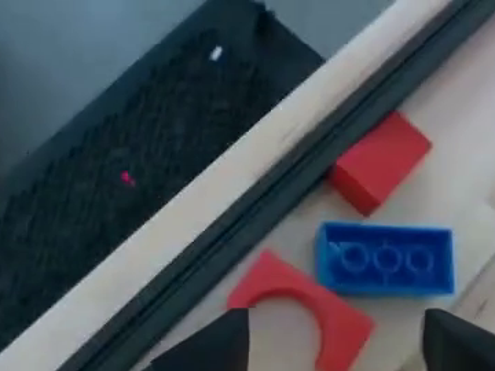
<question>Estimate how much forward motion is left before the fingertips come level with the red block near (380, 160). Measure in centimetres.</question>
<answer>about 13.0 centimetres</answer>
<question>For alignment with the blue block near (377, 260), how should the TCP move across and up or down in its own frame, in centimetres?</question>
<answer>right by 2.8 centimetres; down by 2.2 centimetres</answer>
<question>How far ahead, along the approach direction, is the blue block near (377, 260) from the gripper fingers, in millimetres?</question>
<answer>about 104 millimetres</answer>
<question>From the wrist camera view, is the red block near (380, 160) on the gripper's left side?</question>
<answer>no</answer>
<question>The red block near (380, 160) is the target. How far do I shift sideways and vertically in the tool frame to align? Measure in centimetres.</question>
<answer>right by 3.1 centimetres; up by 2.2 centimetres</answer>
